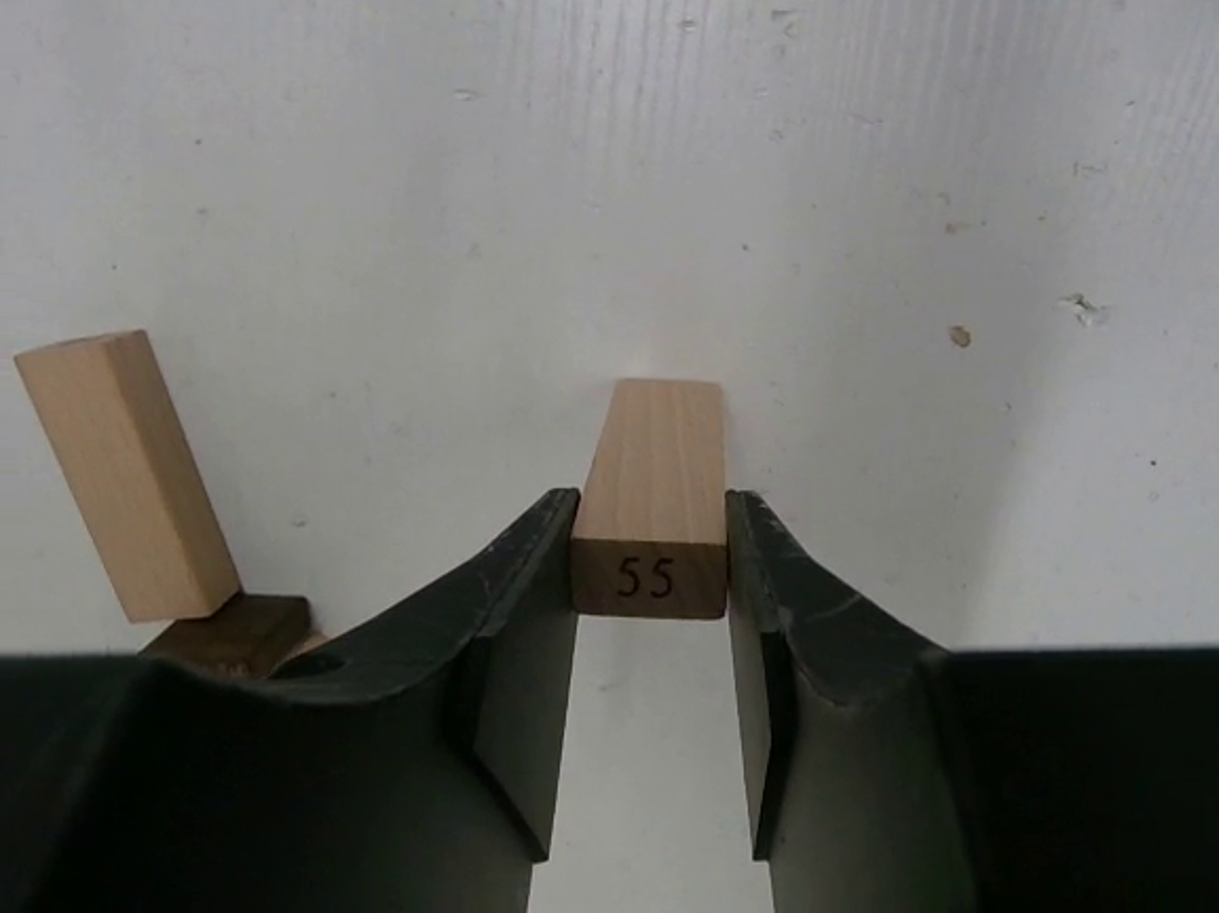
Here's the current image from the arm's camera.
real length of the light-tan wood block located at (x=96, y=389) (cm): 7.4
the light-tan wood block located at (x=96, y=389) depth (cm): 19.6
